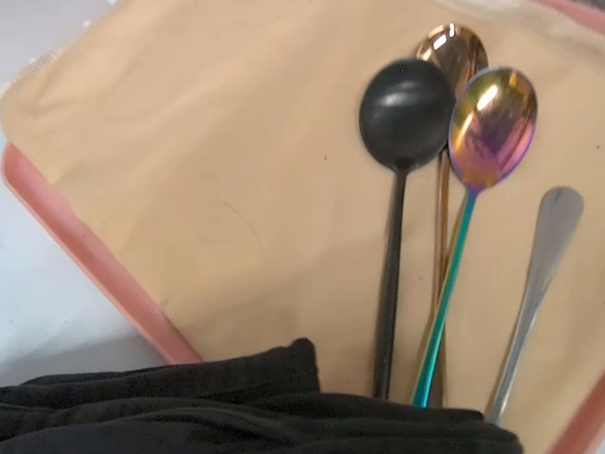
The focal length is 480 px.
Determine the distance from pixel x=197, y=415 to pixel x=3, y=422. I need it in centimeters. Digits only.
11.0
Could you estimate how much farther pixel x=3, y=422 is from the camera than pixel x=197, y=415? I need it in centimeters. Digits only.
4.8
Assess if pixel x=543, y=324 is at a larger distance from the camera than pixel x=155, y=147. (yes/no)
No.
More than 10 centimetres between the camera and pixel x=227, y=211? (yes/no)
Yes.
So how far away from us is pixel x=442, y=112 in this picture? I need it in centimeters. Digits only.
24.6
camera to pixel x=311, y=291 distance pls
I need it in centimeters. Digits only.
24.1
